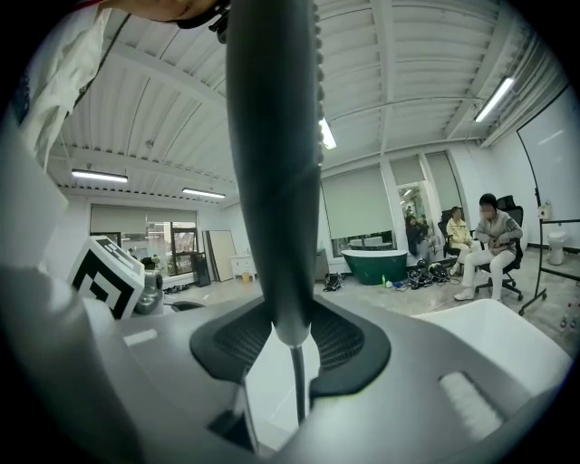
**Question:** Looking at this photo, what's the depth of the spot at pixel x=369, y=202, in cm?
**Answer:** 281.6

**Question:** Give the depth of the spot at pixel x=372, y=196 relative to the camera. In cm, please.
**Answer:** 277.3

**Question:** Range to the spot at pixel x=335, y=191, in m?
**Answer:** 3.148

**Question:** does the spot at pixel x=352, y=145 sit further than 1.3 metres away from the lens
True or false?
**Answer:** True

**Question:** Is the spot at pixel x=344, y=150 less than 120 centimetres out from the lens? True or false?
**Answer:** False

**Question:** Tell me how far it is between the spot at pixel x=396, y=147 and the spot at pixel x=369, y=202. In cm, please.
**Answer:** 135.4

